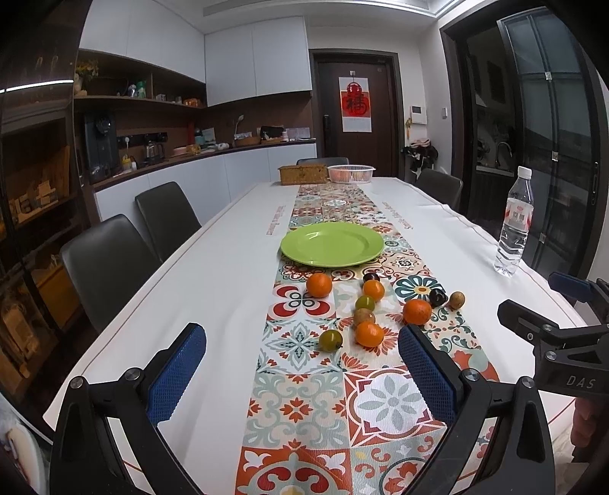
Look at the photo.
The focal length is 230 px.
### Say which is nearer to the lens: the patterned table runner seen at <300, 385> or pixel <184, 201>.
patterned table runner seen at <300, 385>

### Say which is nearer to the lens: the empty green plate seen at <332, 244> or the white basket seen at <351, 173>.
empty green plate

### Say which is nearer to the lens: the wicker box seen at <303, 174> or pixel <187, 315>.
pixel <187, 315>

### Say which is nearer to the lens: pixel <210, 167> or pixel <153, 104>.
pixel <153, 104>

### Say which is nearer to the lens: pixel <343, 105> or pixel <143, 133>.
pixel <143, 133>

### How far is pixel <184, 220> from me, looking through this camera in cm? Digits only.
114.4

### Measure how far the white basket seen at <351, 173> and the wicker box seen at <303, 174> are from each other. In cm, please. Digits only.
24.9

